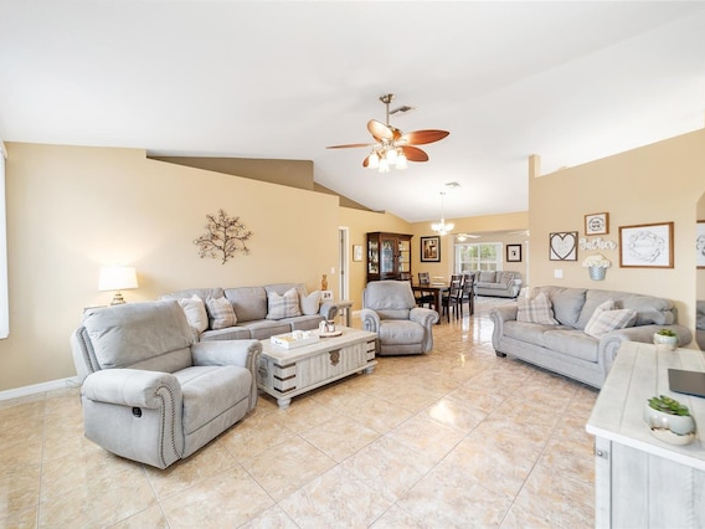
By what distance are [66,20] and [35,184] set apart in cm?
220

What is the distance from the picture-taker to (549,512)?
5.15 ft

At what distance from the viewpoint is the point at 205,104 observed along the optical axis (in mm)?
3020

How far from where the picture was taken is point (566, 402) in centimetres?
275

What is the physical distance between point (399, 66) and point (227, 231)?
3215 mm

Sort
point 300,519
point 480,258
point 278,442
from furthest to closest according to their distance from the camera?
point 480,258 > point 278,442 > point 300,519

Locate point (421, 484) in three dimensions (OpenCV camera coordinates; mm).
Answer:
(399, 1265, 1789)

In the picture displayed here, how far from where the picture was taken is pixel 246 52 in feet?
7.55

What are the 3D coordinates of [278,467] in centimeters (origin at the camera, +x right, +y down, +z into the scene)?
(-46, 127, 199)

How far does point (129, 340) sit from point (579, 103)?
16.1 ft

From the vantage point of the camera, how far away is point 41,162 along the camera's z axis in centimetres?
332

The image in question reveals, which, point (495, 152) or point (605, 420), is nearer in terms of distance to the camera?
point (605, 420)

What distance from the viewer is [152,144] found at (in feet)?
12.5

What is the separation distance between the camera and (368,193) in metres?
7.14

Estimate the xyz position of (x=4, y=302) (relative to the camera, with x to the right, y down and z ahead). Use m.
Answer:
(-3.30, 0.36, 3.12)

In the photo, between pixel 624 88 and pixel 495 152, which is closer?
pixel 624 88

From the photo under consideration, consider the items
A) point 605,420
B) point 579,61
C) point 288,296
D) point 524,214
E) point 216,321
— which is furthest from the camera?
point 524,214

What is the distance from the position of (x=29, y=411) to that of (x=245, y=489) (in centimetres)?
245

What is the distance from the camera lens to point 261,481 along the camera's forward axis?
1868 millimetres

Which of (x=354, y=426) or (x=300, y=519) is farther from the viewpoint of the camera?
(x=354, y=426)

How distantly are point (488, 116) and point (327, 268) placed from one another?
3.54 meters

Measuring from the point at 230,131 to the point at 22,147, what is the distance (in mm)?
1943

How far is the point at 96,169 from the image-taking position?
3.58 meters
